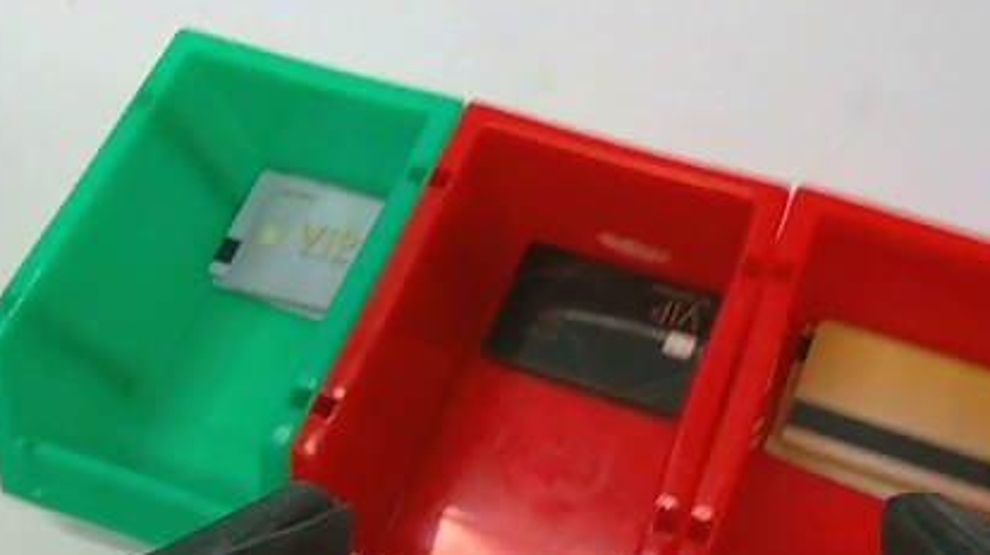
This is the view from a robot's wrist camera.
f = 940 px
Look at the black card seen at (603, 328): is the silver card seen at (300, 240) to its left or its right in the photo? Answer in JSON.
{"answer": "left"}
To end up at the silver card seen at (300, 240), should the green bin seen at (84, 376) be nudged left or right? Answer in JSON.
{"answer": "right"}
If the robot picked up the silver card seen at (300, 240), which way would it have to carry it in the image to reach the black card seen at (603, 328), down or up? Answer in JSON.
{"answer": "down"}
quick one: in the image, would the silver card seen at (300, 240) go down or up to get to the green bin seen at (84, 376)? Answer in JSON.
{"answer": "down"}
